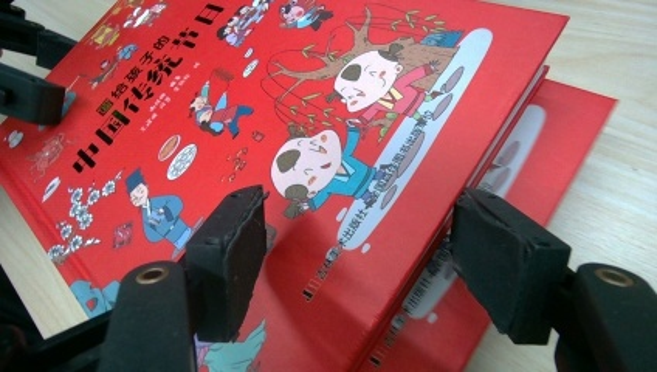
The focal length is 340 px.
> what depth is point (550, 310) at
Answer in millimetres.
62 mm
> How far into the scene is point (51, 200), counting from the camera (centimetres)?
15.6 cm
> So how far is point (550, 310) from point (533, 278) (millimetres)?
8 mm
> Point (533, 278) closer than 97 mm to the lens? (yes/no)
Yes
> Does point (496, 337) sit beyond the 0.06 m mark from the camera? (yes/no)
Yes
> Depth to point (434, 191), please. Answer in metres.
0.091 m
